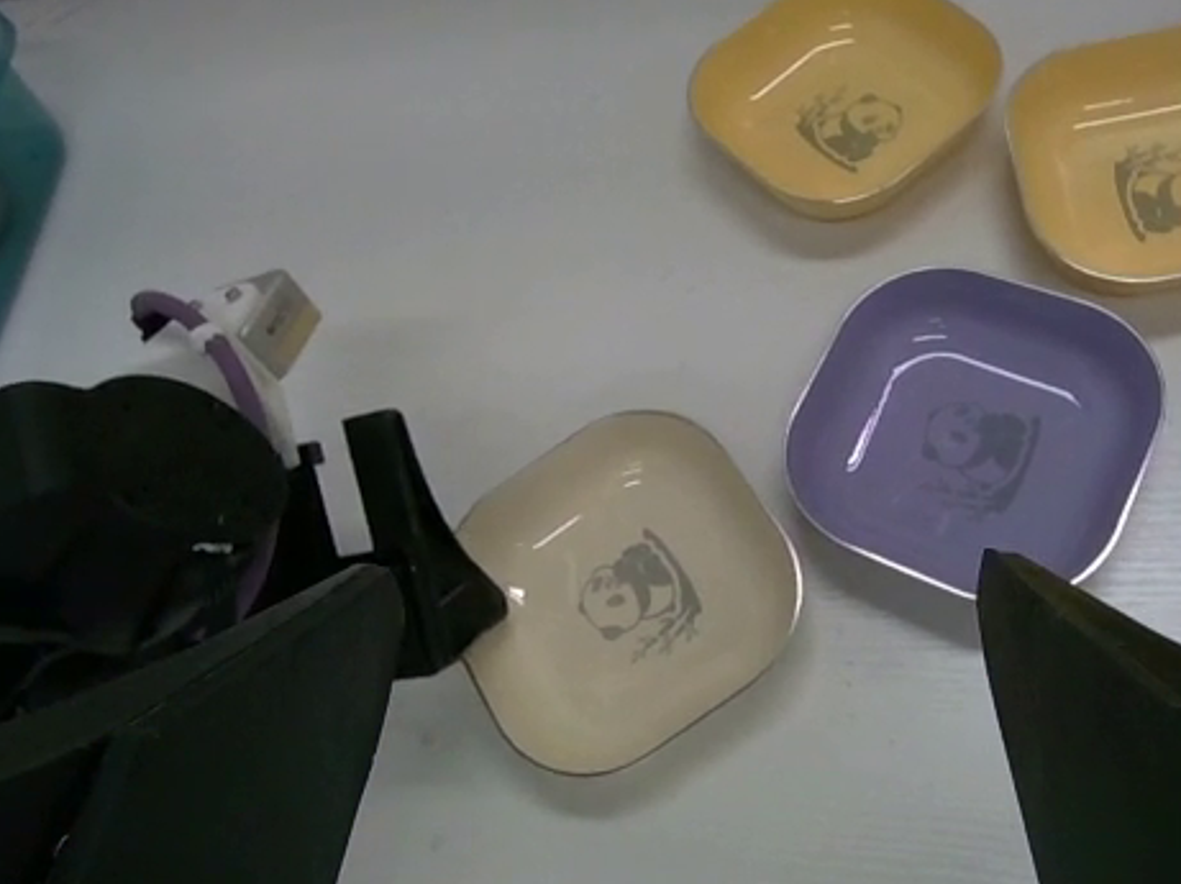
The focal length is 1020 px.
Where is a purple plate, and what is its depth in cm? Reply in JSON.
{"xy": [977, 411], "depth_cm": 46.0}
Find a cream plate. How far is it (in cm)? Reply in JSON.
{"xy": [651, 582], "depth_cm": 46.0}
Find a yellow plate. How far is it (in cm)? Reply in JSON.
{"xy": [851, 83], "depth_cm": 55.7}
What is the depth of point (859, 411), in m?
0.47
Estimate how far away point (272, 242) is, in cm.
60.4
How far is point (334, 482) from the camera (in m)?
0.52
